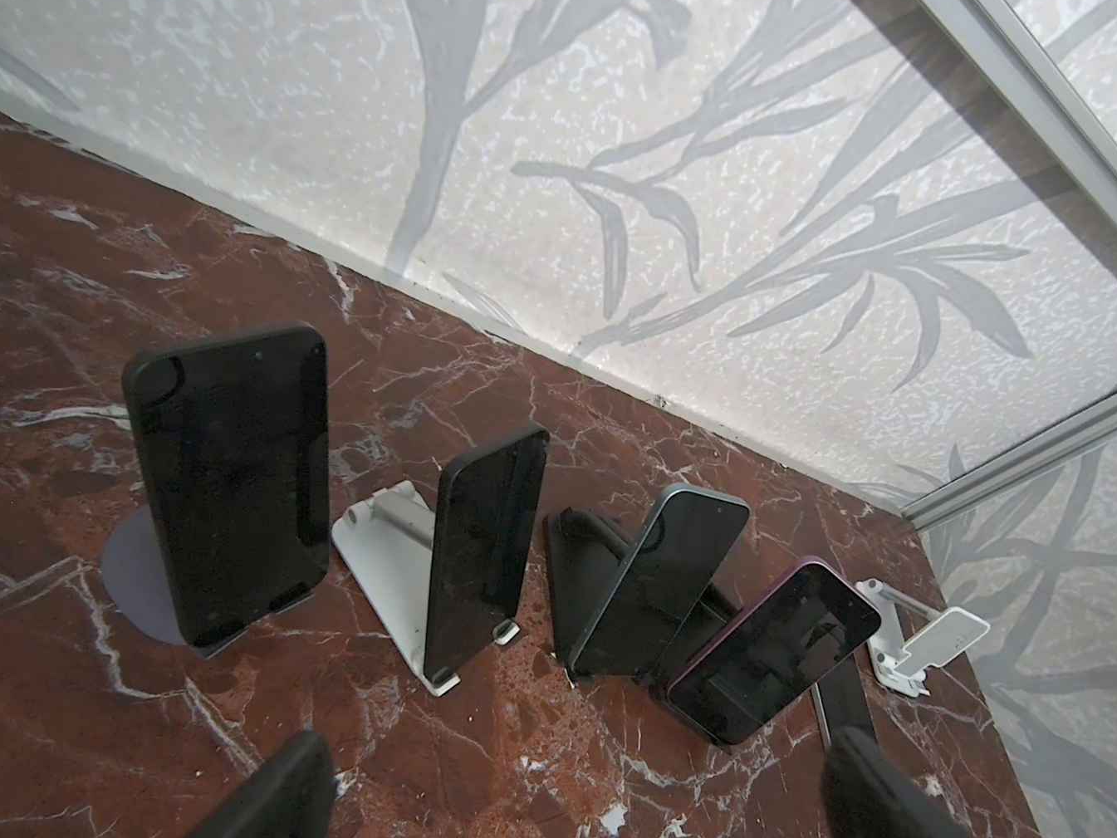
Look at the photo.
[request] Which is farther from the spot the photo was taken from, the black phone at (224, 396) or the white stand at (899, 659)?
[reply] white stand
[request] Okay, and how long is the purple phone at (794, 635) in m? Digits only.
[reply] 0.146
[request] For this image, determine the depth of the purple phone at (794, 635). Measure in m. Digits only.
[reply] 0.378
